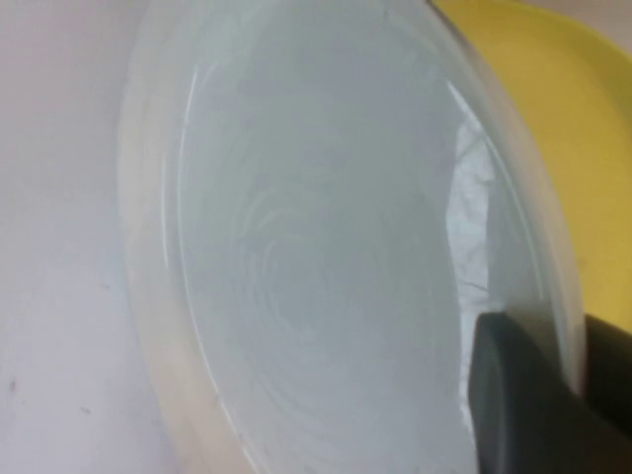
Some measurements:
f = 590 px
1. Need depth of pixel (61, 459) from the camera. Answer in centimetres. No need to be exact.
39 cm from the camera.
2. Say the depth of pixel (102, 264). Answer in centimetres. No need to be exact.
About 37 cm.
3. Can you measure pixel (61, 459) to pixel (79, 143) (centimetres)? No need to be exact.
Somewhere around 20 cm.
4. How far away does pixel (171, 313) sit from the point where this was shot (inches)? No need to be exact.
It's 10 in away.
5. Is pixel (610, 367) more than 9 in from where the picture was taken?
no
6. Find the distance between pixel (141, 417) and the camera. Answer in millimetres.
Approximately 355 mm.
